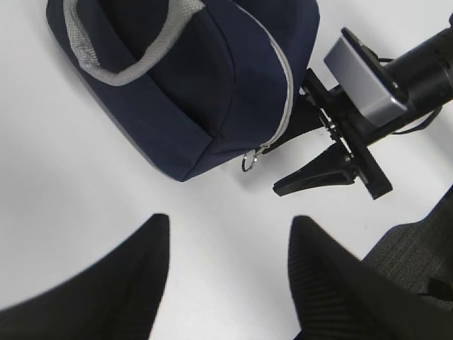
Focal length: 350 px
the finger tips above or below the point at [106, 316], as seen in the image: above
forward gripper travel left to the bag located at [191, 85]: 15.8 cm
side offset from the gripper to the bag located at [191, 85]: left: 3.0 cm
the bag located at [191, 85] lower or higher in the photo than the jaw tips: higher
